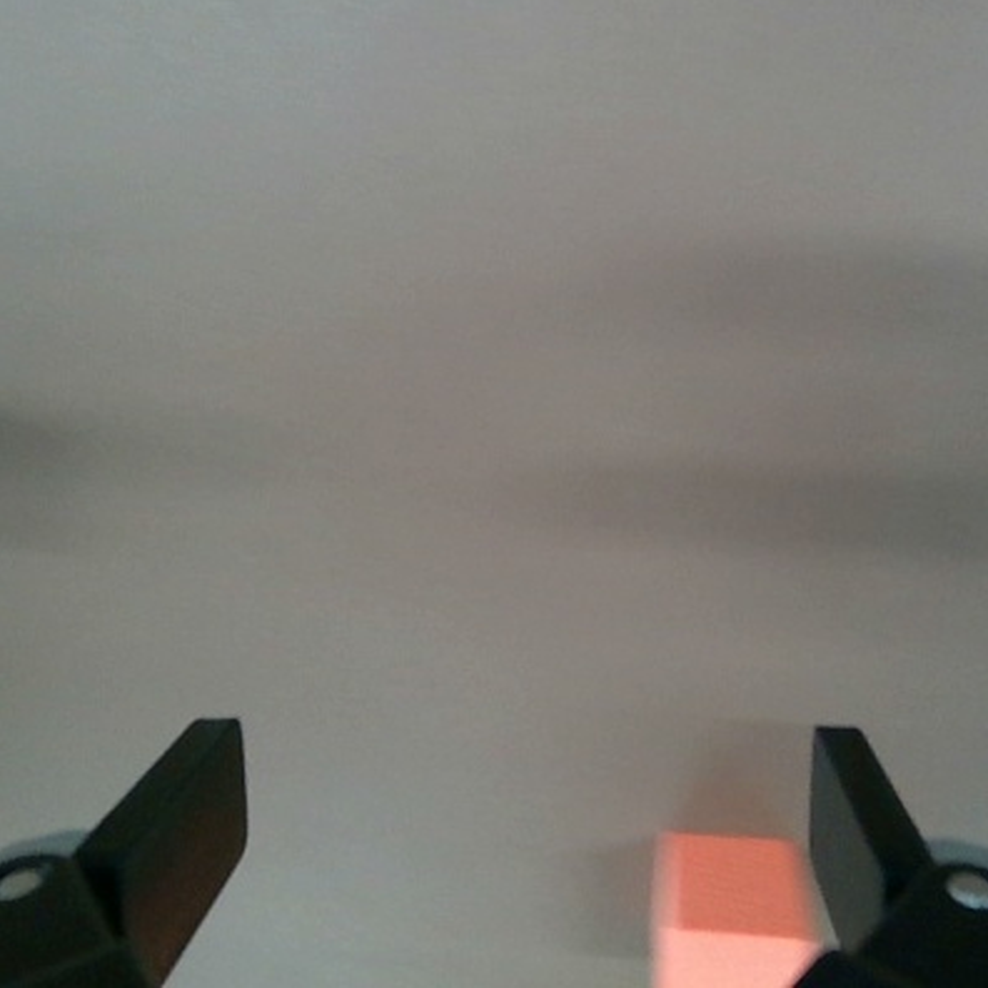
end effector lateral offset to the orange block ... 7.0 centimetres right
the orange block distance along gripper axis ... 23.4 centimetres
